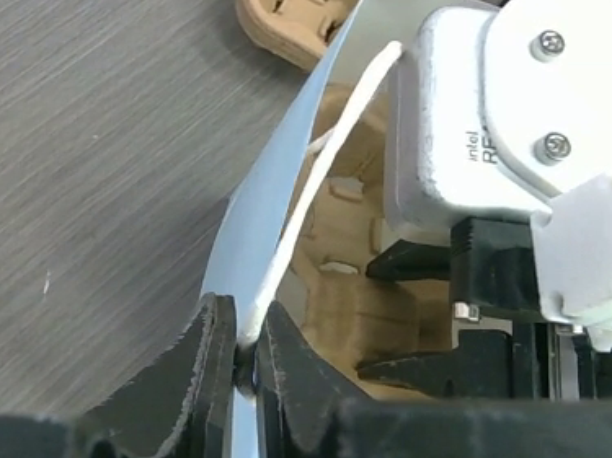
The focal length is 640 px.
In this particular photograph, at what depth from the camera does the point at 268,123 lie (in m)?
0.493

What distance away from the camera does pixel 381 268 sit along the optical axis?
264 millimetres

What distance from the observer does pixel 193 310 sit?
442 millimetres

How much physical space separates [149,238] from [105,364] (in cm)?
9.1

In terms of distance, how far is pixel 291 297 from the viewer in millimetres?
264

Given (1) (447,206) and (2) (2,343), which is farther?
(2) (2,343)

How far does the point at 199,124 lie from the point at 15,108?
5.15 inches

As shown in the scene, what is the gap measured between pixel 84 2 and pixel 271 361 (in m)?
0.443

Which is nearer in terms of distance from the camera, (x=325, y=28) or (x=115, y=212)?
(x=115, y=212)

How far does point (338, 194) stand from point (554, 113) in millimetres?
207

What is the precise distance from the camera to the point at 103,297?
1.393 feet

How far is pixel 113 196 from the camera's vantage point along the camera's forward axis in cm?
44.2

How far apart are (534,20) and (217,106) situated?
38.6cm

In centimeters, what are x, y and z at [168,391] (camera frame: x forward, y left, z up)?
(8.7, 1.9, -2.3)

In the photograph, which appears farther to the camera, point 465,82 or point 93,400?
point 93,400

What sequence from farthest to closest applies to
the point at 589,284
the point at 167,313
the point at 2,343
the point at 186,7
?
the point at 186,7 > the point at 167,313 > the point at 2,343 > the point at 589,284

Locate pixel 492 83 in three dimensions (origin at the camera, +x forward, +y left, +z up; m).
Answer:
(0.113, -0.032, 0.025)

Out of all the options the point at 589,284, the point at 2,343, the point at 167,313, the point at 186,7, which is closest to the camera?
the point at 589,284

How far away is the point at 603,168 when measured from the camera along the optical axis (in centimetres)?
11.2

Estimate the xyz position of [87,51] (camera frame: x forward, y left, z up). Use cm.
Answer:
(46.0, 16.1, 13.1)

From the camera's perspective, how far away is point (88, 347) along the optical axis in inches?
16.31

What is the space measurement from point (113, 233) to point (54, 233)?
3.9 centimetres

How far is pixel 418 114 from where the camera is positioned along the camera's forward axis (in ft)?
0.379
